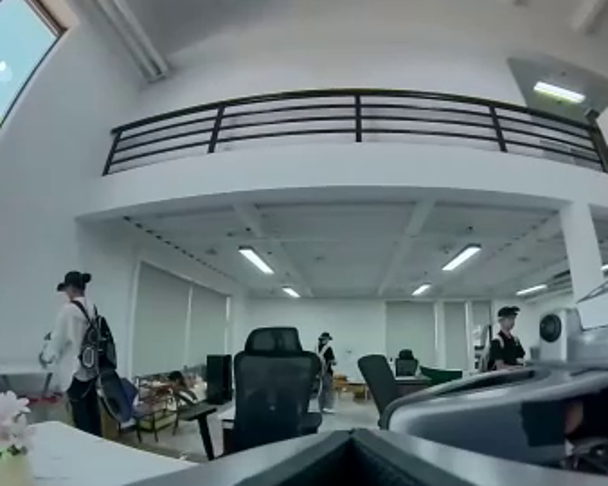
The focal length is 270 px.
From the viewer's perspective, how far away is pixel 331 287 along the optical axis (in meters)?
5.929

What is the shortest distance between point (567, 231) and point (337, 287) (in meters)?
4.466

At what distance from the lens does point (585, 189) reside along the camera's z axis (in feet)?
6.496

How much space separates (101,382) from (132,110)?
11.758 ft

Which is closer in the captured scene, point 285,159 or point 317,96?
point 285,159

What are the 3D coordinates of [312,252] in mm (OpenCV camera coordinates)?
(132, 161, 4604)

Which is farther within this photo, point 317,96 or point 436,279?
point 436,279

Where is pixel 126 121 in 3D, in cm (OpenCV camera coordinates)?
(-249.2, -177.8, 355.9)

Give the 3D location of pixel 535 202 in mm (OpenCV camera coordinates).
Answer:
(2235, -516, 2151)

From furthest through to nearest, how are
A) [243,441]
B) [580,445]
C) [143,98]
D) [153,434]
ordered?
[143,98]
[153,434]
[243,441]
[580,445]

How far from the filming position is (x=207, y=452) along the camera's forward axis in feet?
3.613

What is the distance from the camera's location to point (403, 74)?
121.15 inches

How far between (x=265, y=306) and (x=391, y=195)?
454.4 centimetres

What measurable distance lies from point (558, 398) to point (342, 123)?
3115 millimetres

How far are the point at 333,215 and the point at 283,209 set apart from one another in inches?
24.22

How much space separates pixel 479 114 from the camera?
8.739 ft

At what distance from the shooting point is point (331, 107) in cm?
294.2

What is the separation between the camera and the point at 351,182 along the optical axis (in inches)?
93.01

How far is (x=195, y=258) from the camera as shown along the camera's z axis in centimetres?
541.4

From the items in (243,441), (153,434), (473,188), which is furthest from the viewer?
(153,434)

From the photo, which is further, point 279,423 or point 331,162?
point 331,162

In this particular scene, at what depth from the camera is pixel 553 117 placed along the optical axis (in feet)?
8.285

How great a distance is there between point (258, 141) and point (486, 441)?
3.162m
